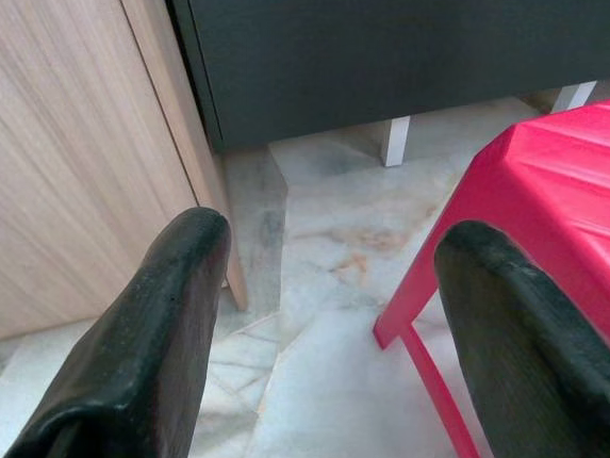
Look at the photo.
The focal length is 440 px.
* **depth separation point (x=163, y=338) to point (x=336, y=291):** 738mm.
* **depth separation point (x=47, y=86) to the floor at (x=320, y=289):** 439mm.
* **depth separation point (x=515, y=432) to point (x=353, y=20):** 497mm.
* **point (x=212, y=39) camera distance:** 543mm.
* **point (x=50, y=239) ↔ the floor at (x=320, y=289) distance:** 452mm.
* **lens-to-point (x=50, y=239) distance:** 512mm.
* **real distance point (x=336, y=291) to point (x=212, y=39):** 469mm.
